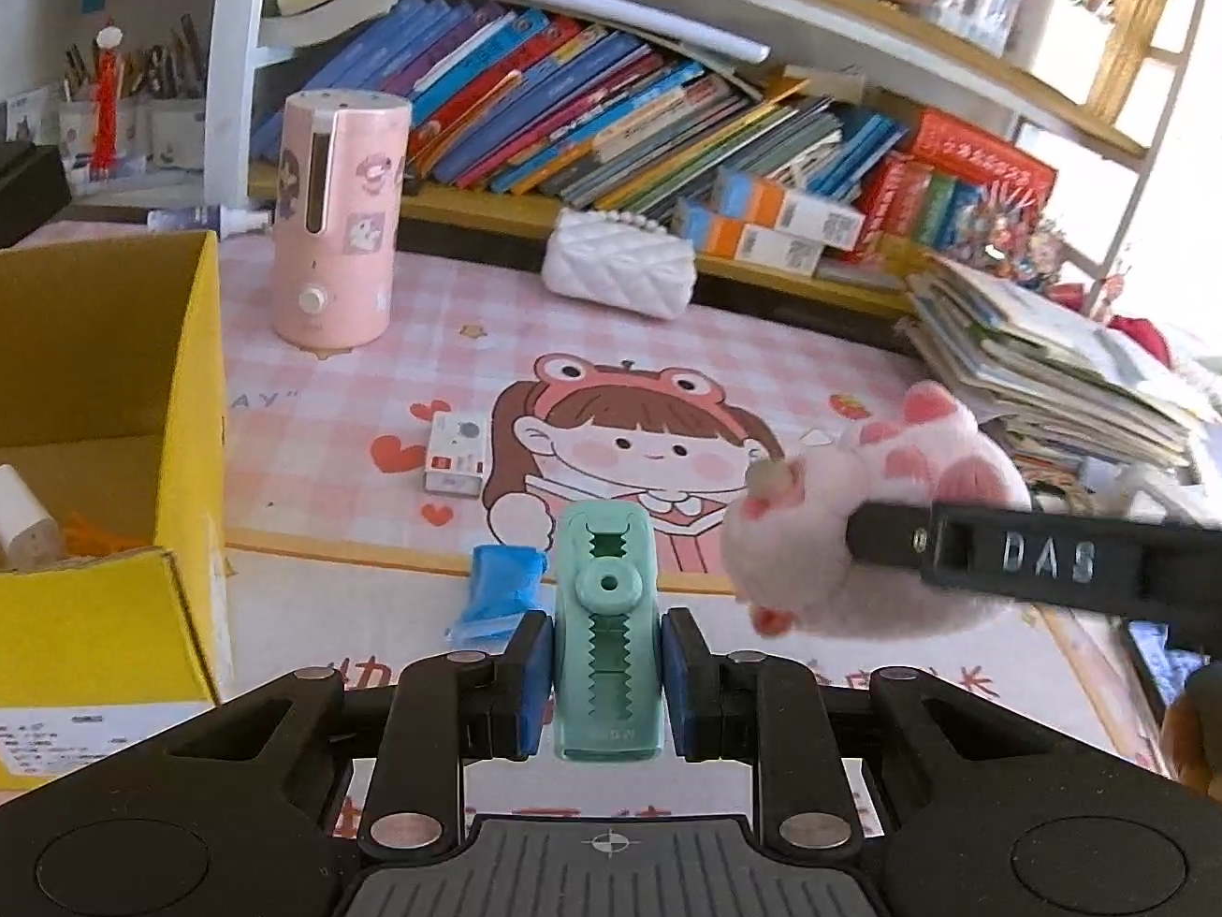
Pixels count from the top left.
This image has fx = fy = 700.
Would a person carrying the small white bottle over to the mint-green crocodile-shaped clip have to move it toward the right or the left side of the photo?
right

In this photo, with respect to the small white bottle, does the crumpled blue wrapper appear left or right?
right

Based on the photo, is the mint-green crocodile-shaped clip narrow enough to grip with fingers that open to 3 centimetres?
yes

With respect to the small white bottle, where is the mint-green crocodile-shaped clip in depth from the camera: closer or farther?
closer

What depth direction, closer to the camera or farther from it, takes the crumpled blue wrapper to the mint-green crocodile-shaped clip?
closer

